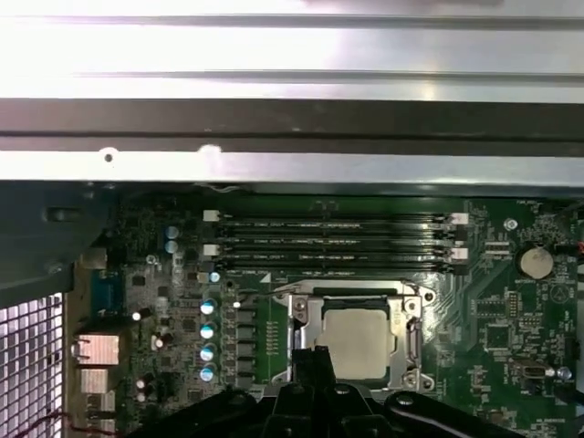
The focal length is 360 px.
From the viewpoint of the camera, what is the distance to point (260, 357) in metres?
0.229

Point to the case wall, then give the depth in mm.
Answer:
(292, 119), 80 mm

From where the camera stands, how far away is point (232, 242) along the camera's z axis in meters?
0.226

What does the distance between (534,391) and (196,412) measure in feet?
0.750

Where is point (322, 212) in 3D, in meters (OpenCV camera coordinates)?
(0.020, -0.007, 0.228)

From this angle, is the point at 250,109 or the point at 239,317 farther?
the point at 239,317

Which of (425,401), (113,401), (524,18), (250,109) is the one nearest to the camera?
(250,109)

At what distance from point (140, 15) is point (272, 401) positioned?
267 millimetres

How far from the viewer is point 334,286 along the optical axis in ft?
0.746

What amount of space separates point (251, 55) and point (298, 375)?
0.711 ft

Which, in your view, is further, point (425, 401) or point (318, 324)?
point (318, 324)

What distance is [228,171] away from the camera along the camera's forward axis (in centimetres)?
8.1

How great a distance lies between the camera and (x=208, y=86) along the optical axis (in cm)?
25.8

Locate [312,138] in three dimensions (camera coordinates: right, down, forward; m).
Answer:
(0.005, -0.019, 0.080)

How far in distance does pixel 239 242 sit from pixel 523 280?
0.597 feet

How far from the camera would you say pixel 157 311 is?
23.0 cm

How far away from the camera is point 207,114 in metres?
0.080

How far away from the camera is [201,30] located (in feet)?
0.838
